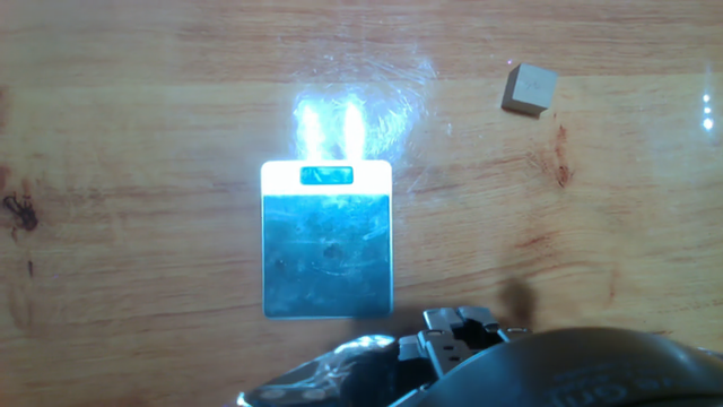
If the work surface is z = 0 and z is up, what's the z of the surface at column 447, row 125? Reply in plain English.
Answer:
Measured up from the work surface, the surface at column 447, row 125 is at 0 cm.
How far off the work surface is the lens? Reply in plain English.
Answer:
The lens's height over the work surface is 42 cm.
